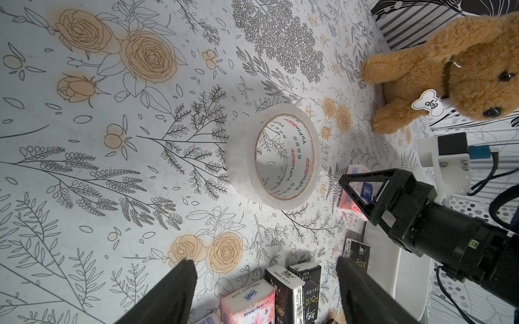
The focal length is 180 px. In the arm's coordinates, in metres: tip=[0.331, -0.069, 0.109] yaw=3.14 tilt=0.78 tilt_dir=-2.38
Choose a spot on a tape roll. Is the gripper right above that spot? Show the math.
Tape roll: pixel (272, 151)
Where the gripper would land: (202, 222)
Error right in the image ≈ 0.085 m
Error up in the image ≈ 0.069 m
Image right, in the arm's axes = (cos(yaw), sin(yaw)) = (cos(3.14), sin(3.14)) = (-1.000, 0.002)
Image up, in the arm's axes = (-sin(yaw), cos(yaw)) = (-0.002, -1.000)
Move = error right × image right + error up × image up = 0.085 × (-1.000, 0.002) + 0.069 × (-0.002, -1.000) = (-0.085, -0.069) m
New position = tip + move = (0.331, -0.069) + (-0.085, -0.069) = (0.246, -0.138) m
Distance to move = √((-0.085)² + (-0.069)²) = 0.109 m
Lined up (within 0.02 m)? 0.109 ≥ 0.02, so no
